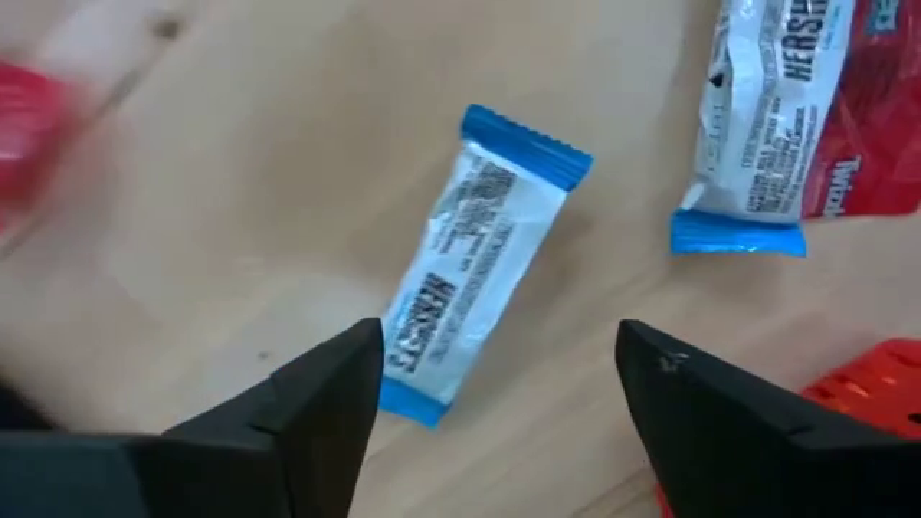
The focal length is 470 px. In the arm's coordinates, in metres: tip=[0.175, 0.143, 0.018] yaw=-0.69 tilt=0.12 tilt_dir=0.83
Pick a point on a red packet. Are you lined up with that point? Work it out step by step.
Red packet: at (859, 130)
Going straight down, the gripper lands at: (502, 326)
Offset right in the image ≈ 0.098 m
Offset up in the image ≈ 0.050 m
Image right, in the arm's axes = (cos(yaw), sin(yaw)) = (cos(-0.69), sin(-0.69)) = (0.771, -0.637)
Image up, in the arm's axes = (-sin(yaw), cos(yaw)) = (0.637, 0.771)
Move = offset right × image right + offset up × image up = 0.098 × (0.771, -0.637) + 0.050 × (0.637, 0.771) = (0.107, -0.024) m
Target = tip + move = (0.175, 0.143) + (0.107, -0.024) = (0.282, 0.119) m
Length of the move = √(0.107² + (-0.024)²) = 0.110 m
Lined up (within 0.02 m)? 0.110 ≥ 0.02, so no
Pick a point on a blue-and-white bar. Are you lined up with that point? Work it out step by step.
Blue-and-white bar: at (468, 262)
Going straight down, the gripper lands at: (502, 326)
Offset right in the image ≈ -0.009 m
Offset up in the image ≈ 0.017 m
Image right, in the arm's axes = (cos(yaw), sin(yaw)) = (cos(-0.69), sin(-0.69)) = (0.771, -0.637)
Image up, in the arm's axes = (-sin(yaw), cos(yaw)) = (0.637, 0.771)
Move = offset right × image right + offset up × image up = -0.009 × (0.771, -0.637) + 0.017 × (0.637, 0.771) = (0.004, 0.019) m
Target = tip + move = (0.175, 0.143) + (0.004, 0.019) = (0.179, 0.162) m
Length of the move = √(0.004² + 0.019²) = 0.019 m
Lined up (within 0.02 m)? 0.019 < 0.02, so yes
